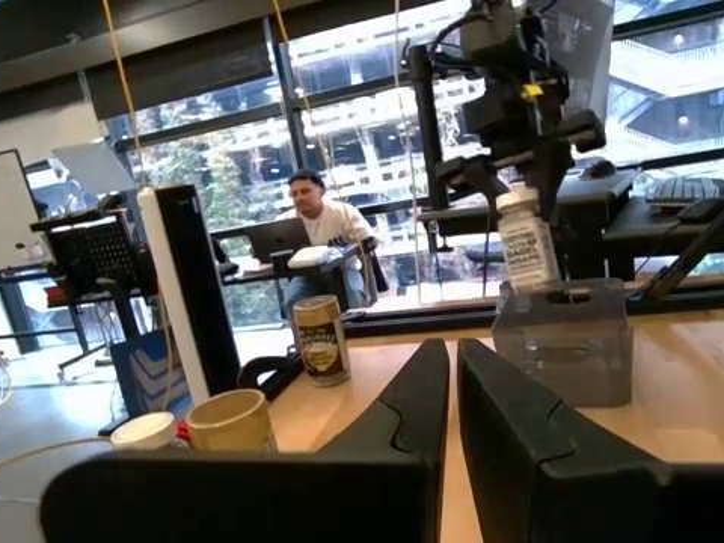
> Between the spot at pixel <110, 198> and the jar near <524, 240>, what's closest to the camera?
The jar near <524, 240>.
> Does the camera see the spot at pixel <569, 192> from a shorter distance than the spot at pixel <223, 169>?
Yes.
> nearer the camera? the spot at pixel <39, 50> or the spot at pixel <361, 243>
The spot at pixel <361, 243>.
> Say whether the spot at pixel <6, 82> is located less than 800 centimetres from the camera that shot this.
Yes.
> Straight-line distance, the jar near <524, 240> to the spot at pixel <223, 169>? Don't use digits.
Three hundred forty-two centimetres.
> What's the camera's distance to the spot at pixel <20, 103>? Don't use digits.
Three hundred eighty-eight centimetres.
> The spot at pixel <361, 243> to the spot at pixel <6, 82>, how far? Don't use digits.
Three hundred twenty-five centimetres.
